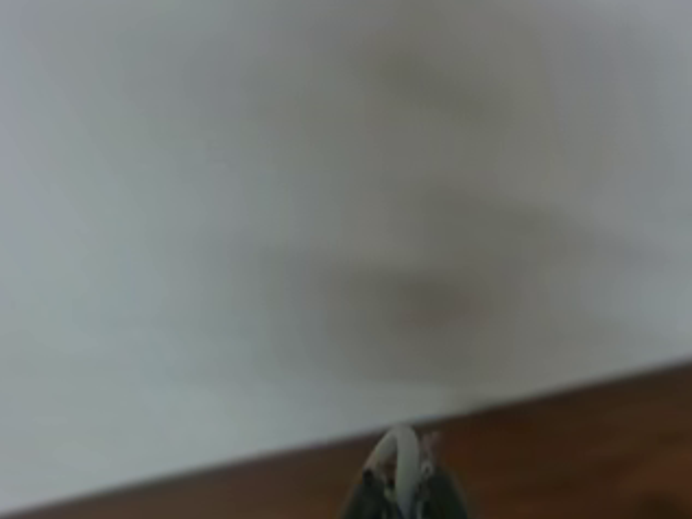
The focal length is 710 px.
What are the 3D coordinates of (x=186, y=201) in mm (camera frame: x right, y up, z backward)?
(-44, 16, -202)

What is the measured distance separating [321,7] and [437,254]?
0.112 m

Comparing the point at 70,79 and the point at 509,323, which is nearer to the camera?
the point at 70,79

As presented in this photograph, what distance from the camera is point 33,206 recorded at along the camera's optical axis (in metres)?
0.192

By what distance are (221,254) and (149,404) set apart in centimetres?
10.9

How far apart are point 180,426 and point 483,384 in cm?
15.0

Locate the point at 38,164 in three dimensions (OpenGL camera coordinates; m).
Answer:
(-0.076, 0.023, -0.181)

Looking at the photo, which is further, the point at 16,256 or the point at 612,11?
the point at 16,256

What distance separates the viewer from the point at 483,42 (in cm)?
17.6

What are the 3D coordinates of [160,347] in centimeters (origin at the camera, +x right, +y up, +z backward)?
(-6.8, -3.3, -26.5)

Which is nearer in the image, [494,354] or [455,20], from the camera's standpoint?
[455,20]

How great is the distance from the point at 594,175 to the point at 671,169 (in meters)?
0.029

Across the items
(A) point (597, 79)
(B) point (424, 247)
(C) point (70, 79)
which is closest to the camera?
(C) point (70, 79)

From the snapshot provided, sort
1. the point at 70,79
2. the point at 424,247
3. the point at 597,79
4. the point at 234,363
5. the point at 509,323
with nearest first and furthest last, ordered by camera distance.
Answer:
1. the point at 70,79
2. the point at 597,79
3. the point at 424,247
4. the point at 234,363
5. the point at 509,323

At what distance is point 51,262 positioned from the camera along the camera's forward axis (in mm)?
213

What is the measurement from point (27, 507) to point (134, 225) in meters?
0.239

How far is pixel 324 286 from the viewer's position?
252 millimetres

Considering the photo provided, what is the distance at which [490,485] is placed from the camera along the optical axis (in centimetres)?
36.4

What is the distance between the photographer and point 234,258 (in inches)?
9.00

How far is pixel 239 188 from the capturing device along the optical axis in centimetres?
20.2

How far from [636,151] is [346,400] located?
0.593 ft

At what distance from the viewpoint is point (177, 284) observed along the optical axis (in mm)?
234

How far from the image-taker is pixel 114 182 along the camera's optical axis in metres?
0.191
